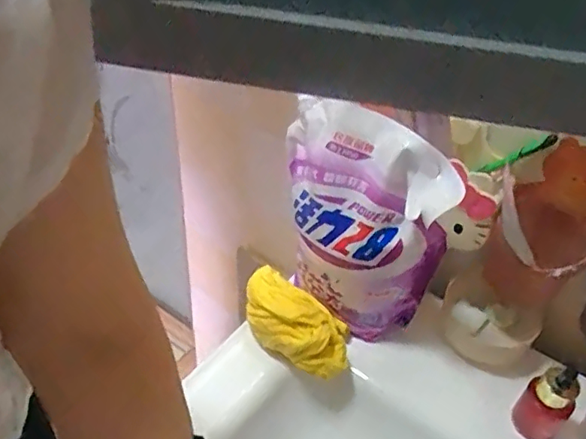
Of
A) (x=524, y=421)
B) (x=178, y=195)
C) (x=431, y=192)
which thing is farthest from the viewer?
(x=178, y=195)

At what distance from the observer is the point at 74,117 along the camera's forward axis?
0.840 feet

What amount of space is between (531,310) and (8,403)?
1.758ft

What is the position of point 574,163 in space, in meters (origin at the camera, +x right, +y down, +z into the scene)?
(0.278, -0.055, 0.553)

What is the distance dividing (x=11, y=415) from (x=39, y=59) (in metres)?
0.402

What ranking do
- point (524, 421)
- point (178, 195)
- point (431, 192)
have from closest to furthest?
1. point (431, 192)
2. point (524, 421)
3. point (178, 195)

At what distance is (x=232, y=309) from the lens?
1.047 metres

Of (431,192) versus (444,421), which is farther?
(444,421)

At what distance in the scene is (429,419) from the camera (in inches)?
23.85

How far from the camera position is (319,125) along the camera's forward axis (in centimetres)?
56.8

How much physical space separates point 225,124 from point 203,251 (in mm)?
271

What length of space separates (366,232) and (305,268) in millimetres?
109

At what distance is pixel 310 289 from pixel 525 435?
27.3cm

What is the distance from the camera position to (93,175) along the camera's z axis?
12.56 inches

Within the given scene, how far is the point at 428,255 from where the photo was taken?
22.69 inches

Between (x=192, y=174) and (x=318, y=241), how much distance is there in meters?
0.445

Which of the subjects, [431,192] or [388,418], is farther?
[388,418]

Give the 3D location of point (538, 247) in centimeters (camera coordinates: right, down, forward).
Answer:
(26.0, 3.0, 59.4)

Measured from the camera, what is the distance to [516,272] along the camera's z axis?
0.588m

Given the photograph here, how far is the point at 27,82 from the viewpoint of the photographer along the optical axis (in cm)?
22.1

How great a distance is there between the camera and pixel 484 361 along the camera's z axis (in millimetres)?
643

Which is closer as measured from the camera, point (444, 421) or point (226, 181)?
point (444, 421)

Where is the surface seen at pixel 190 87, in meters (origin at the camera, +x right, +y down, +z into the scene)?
(-0.166, -0.213, 0.905)
